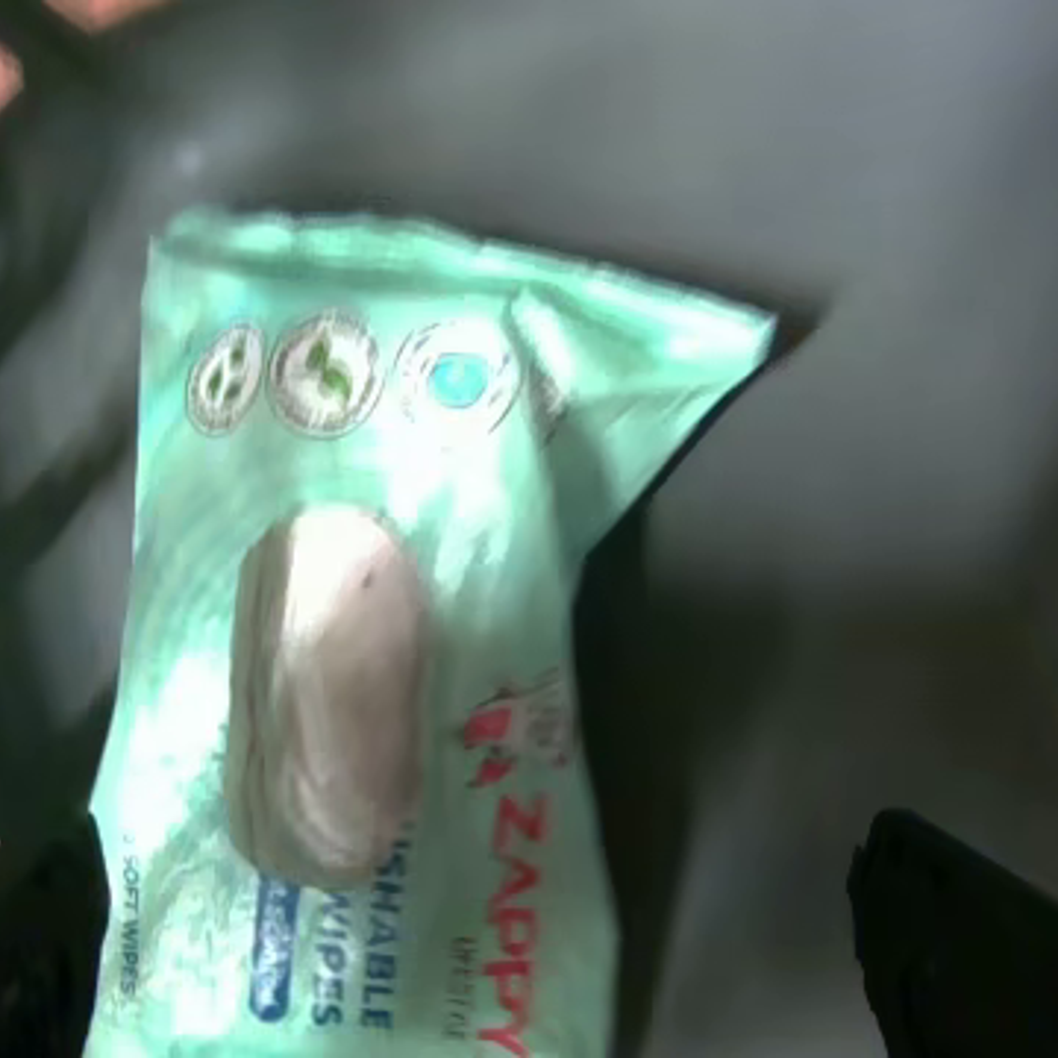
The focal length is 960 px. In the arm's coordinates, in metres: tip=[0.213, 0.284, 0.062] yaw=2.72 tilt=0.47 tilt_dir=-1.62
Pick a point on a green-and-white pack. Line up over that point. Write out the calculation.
Green-and-white pack: at (442, 380)
Where the gripper would land: (487, 821)
Error right in the picture ≈ -0.006 m
Error up in the picture ≈ 0.050 m
Picture right, in the arm's axes = (cos(yaw), sin(yaw)) = (cos(2.72), sin(2.72)) = (-0.912, 0.409)
Picture up, in the arm's axes = (-sin(yaw), cos(yaw)) = (-0.409, -0.912)
Move = error right × picture right + error up × picture up = -0.006 × (-0.912, 0.409) + 0.050 × (-0.409, -0.912) = (-0.015, -0.048) m
New position = tip + move = (0.213, 0.284) + (-0.015, -0.048) = (0.198, 0.236) m
Distance to move = √((-0.015)² + (-0.048)²) = 0.050 m
Lined up already (within 0.02 m)? 0.050 ≥ 0.02, so no
